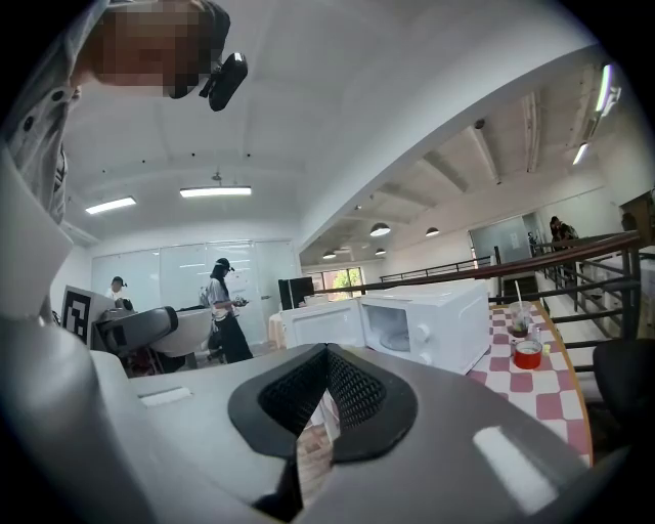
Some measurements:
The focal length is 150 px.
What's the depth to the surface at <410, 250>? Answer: 661.6 cm
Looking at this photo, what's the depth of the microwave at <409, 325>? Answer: 38.0 cm
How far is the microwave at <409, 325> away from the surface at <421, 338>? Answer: 6.8 cm
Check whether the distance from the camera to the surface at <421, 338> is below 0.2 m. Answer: no
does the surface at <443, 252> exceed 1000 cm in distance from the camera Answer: no
